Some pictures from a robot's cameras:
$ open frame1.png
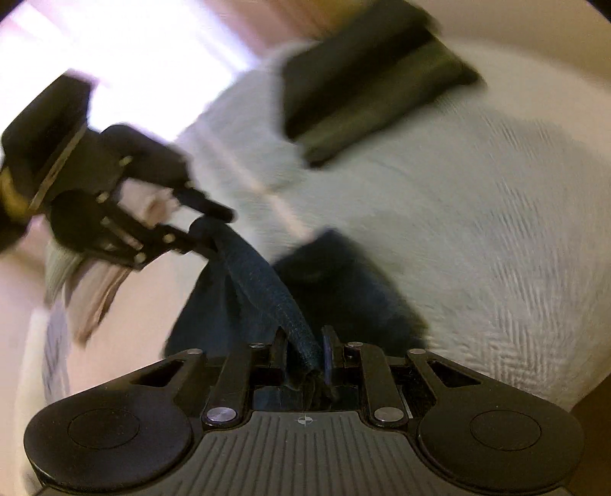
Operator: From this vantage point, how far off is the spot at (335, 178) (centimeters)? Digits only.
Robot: 42.9
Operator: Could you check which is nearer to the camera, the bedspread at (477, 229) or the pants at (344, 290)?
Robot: bedspread
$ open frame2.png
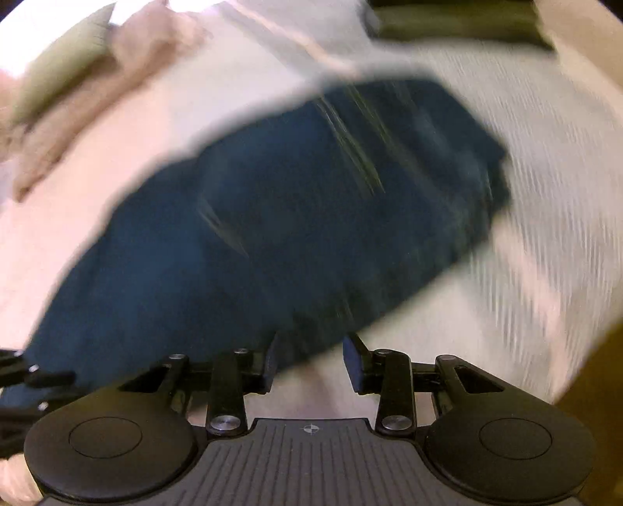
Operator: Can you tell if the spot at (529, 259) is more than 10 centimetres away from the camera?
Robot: yes
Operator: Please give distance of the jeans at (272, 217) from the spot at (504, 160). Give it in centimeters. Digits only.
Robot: 20.2
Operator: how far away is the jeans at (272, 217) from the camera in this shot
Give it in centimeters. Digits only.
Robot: 20.8
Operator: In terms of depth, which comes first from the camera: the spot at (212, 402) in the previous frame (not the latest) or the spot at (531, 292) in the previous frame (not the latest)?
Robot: spot at (212, 402) in the previous frame (not the latest)
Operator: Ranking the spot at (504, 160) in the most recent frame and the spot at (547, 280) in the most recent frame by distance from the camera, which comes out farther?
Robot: spot at (504, 160) in the most recent frame
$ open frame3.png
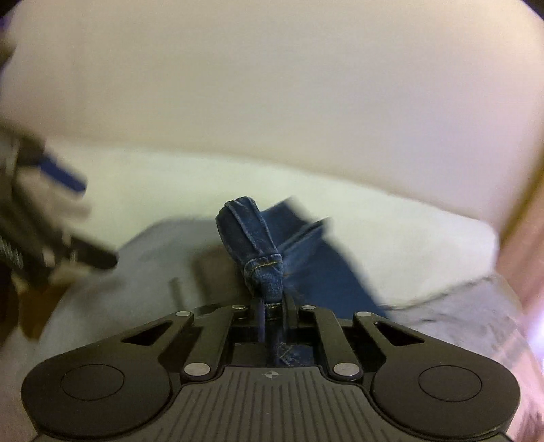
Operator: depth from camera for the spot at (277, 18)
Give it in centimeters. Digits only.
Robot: 30.2
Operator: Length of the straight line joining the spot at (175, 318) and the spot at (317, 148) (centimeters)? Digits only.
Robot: 44.2
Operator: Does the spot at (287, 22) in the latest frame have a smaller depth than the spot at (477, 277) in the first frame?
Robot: no
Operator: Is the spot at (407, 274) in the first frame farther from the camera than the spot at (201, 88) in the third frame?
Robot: no
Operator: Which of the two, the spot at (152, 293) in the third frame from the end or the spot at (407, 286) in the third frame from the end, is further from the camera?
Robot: spot at (152, 293) in the third frame from the end
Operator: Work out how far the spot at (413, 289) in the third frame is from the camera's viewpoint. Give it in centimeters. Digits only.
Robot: 43.9
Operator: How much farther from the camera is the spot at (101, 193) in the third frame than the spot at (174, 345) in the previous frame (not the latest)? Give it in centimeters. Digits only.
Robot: 9.6
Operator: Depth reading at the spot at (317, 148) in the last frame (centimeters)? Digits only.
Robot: 45.7
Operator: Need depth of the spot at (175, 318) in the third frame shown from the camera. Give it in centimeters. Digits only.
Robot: 8.4
